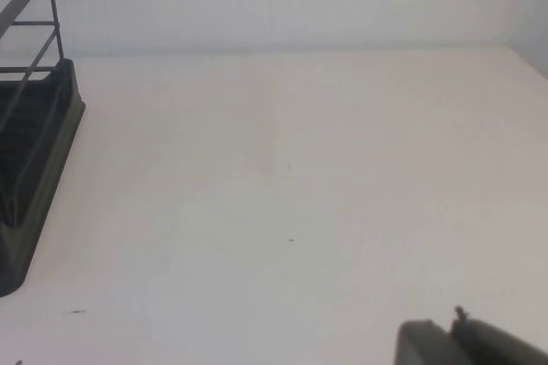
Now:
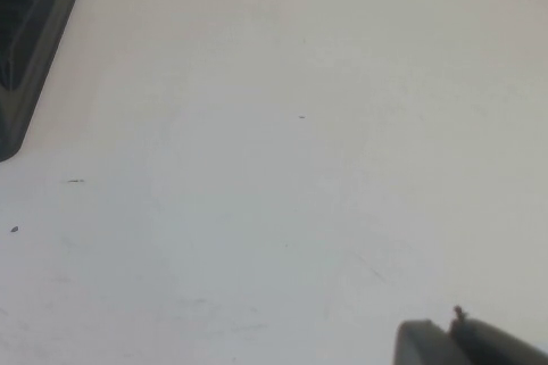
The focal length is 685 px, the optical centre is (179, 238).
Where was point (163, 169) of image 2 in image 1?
[161, 296]
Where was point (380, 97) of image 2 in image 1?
[365, 217]
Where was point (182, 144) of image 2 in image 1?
[179, 271]
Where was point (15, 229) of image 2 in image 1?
[19, 363]
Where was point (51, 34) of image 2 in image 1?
[53, 170]
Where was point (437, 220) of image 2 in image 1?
hidden
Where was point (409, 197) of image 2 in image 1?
[400, 315]
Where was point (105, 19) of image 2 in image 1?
[103, 153]
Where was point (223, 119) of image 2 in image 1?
[217, 244]
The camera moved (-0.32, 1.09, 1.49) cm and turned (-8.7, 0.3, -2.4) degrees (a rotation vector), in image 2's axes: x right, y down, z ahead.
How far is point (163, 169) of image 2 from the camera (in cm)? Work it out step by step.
In image 1: (161, 296)
Lens distortion: small
Corrected for the turn = (161, 296) rotated by (8.7, -0.3, 2.4) degrees = (157, 191)
Disparity in y = 191 - 169 = 22 px
Pixels from centre = 191 - 238 = -47 px
Depth = (focal length * move down - pixels from centre * move ahead) / disparity = (685 * 1.09 - (-47) * 1.49) / 22 = (746.65 - (-70.03)) / 22 = 816.68 / 22 = 37.1 cm
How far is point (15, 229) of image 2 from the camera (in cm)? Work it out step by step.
In image 1: (19, 363)
Lens distortion: small
Corrected for the turn = (19, 363) rotated by (8.7, -0.3, 2.4) degrees = (15, 251)
Disparity in y = 251 - 229 = 22 px
Pixels from centre = 251 - 238 = 13 px
Depth = (focal length * move down - pixels from centre * move ahead) / disparity = (685 * 1.09 - 13 * 1.49) / 22 = (746.65 - 19.37) / 22 = 727.28 / 22 = 33.1 cm
